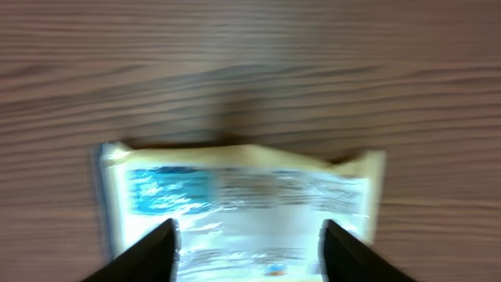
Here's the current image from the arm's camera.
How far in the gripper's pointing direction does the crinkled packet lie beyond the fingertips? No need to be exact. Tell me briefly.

That'd be 10 centimetres.

